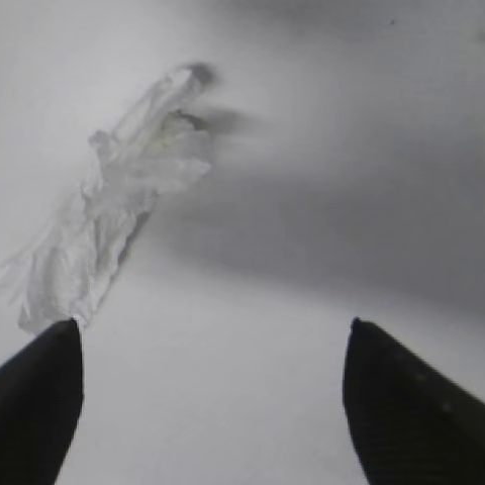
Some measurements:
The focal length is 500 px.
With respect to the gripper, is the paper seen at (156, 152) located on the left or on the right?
Left.

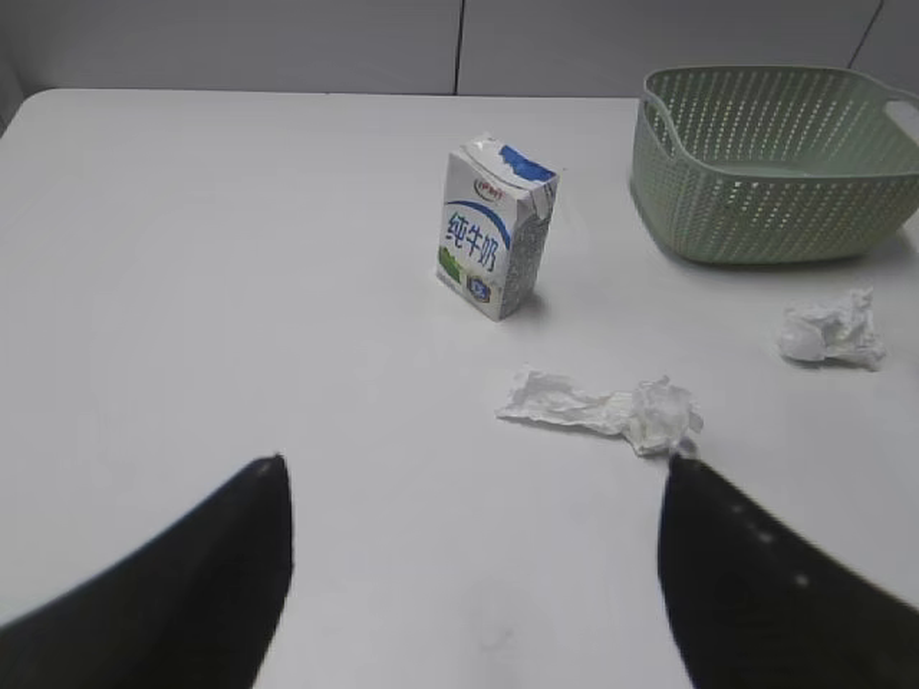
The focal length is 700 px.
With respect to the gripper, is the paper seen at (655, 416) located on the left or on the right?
Right.

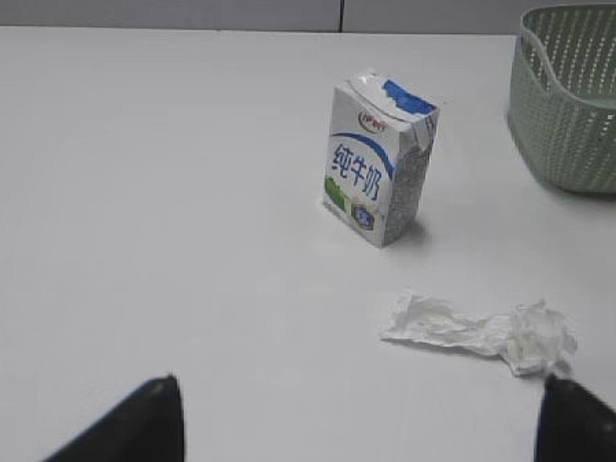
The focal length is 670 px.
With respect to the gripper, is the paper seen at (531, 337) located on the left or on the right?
Right.

